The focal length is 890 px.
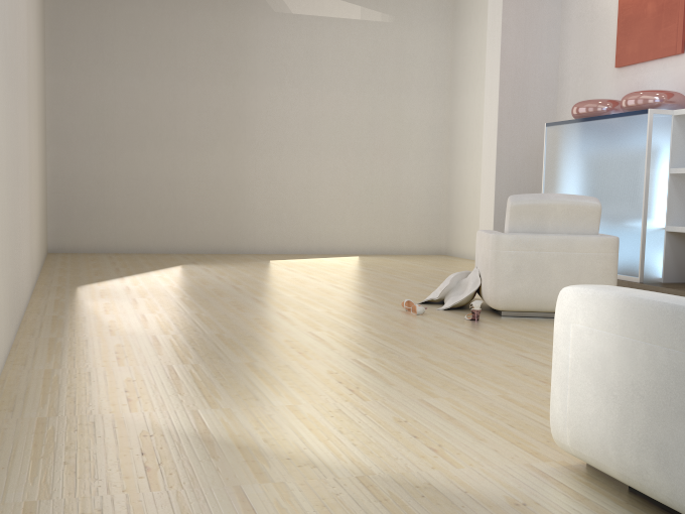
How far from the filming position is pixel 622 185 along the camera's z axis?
7.46m

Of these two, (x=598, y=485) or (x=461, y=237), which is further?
(x=461, y=237)

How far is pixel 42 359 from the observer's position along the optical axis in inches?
167

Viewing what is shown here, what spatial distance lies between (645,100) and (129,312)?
4.50m

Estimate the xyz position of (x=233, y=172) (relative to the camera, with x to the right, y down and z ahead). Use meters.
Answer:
(-1.44, -1.11, 11.88)

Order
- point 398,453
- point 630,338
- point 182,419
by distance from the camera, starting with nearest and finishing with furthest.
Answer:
point 630,338 → point 398,453 → point 182,419

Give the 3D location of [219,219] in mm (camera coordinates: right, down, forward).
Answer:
(-1629, -496, 11879)

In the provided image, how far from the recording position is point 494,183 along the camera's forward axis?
9.69m

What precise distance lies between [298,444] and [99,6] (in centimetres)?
960

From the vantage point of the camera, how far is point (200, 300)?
6690mm

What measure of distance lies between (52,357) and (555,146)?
5629mm

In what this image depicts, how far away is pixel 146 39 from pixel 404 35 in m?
3.48

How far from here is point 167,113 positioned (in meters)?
11.6

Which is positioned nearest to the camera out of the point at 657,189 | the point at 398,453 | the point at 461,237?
the point at 398,453

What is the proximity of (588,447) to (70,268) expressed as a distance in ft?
24.7

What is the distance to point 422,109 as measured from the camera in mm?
12580

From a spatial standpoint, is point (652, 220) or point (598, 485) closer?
point (598, 485)

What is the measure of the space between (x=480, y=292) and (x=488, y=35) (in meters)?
4.32

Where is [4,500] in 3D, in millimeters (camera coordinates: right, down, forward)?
(-876, 631, 2312)

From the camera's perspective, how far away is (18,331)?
5.08 metres

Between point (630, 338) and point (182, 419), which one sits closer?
point (630, 338)

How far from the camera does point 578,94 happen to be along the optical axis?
939 centimetres

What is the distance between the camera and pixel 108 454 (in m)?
2.74
